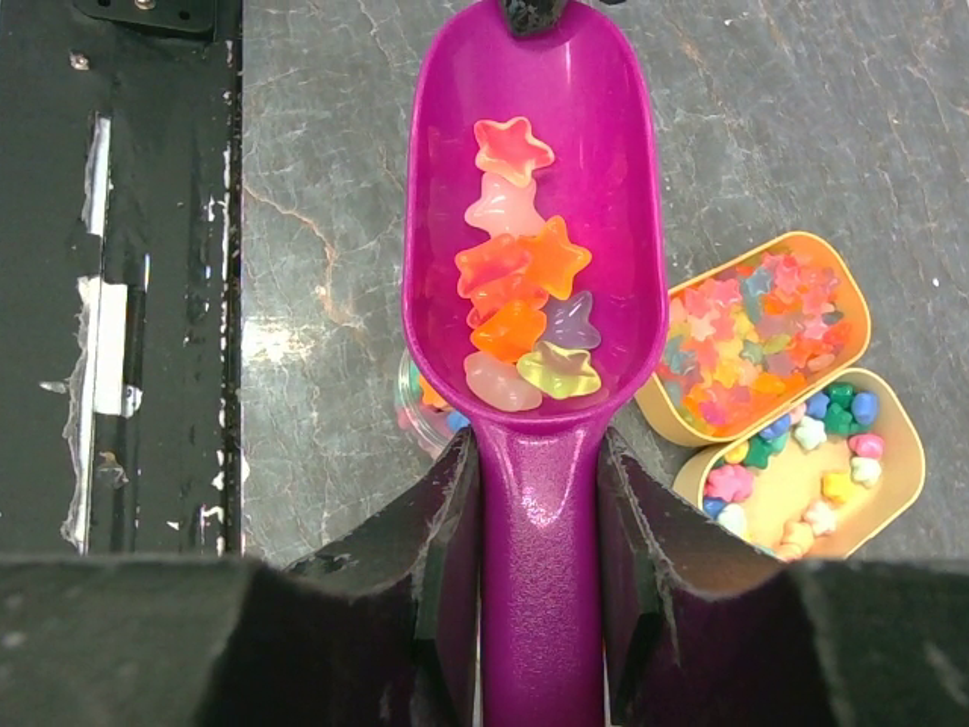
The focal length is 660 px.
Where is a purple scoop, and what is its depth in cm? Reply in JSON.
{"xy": [559, 79], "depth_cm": 17.3}
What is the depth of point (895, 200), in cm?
57.4
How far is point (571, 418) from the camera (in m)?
0.127
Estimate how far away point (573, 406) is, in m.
0.132
